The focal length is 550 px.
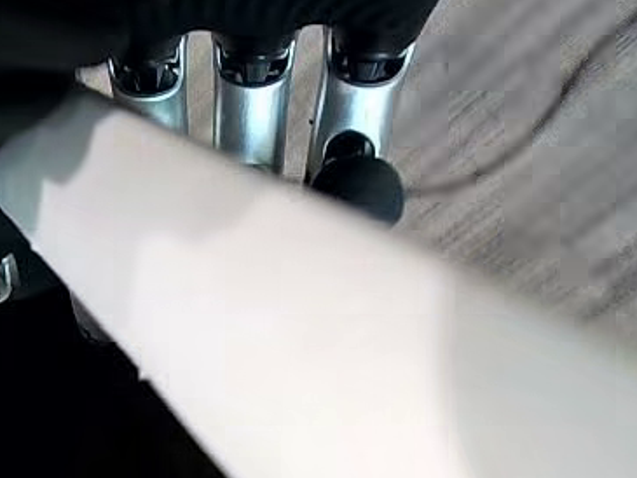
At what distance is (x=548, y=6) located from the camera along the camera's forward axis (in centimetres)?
72.5

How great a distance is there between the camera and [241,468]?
5.3 centimetres

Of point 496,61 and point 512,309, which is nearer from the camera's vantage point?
point 512,309

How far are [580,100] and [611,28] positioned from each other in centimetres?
7.9

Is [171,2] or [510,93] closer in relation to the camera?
[171,2]

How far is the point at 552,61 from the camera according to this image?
703mm

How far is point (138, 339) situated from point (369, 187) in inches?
2.46

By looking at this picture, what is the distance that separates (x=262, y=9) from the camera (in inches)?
2.79

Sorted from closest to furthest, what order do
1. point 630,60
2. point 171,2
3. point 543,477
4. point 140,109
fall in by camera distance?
point 543,477 < point 171,2 < point 140,109 < point 630,60

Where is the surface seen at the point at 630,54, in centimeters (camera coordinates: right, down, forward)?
(30.5, -18.0, 66.6)

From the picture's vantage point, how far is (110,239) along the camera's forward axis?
0.065 metres

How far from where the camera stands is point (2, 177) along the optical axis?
73 millimetres

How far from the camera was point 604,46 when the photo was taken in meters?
0.680

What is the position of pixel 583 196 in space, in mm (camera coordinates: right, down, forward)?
(260, -38, 642)

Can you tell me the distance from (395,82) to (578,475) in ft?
0.279

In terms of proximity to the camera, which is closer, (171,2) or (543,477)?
(543,477)

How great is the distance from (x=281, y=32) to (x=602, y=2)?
28.31 inches

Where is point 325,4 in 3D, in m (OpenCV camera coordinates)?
(0.000, -0.029, 0.074)

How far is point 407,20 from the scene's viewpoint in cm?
8.4

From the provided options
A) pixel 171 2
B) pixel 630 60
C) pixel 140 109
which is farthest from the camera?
pixel 630 60

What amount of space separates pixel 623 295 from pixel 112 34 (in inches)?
24.51

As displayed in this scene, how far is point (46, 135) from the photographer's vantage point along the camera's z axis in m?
0.071
